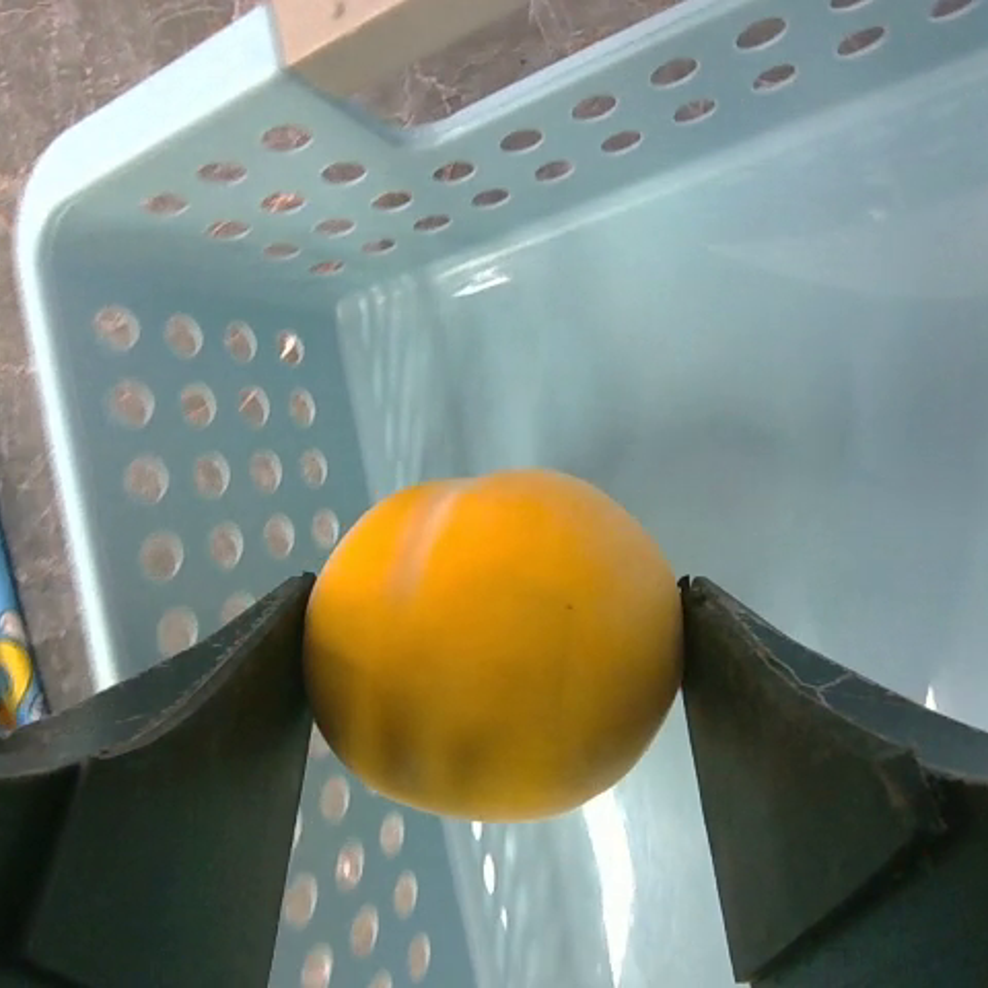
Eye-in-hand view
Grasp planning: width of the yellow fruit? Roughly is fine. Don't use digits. Six centimetres.
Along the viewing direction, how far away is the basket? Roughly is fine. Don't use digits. Sixteen centimetres.
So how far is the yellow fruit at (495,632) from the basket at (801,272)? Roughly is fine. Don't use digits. Ten centimetres.
